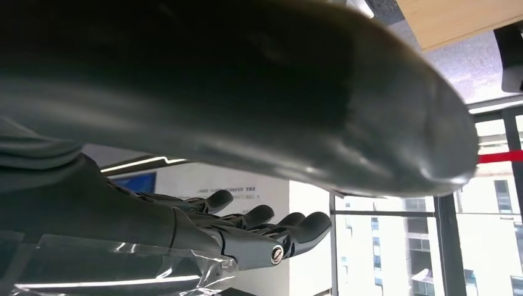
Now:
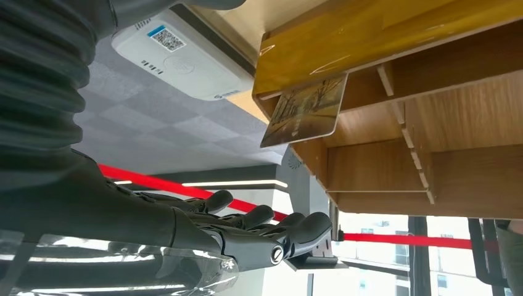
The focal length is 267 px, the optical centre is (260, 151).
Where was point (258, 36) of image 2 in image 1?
out of view
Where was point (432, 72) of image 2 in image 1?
out of view
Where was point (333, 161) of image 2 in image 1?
out of view
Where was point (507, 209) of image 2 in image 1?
out of view
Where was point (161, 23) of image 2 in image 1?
out of view
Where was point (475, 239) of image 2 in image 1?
out of view
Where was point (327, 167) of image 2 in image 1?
out of view
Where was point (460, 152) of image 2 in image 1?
out of view
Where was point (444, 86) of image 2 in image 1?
out of view
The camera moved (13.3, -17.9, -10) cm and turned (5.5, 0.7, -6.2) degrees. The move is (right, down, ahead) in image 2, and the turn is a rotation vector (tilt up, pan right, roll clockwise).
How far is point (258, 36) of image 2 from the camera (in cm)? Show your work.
Match in image 1: out of view, so can't triangulate
Depth by eye ≈ 24.7 cm
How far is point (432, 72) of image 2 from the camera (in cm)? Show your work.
Match in image 1: out of view, so can't triangulate
Depth by eye ≈ 16.3 cm
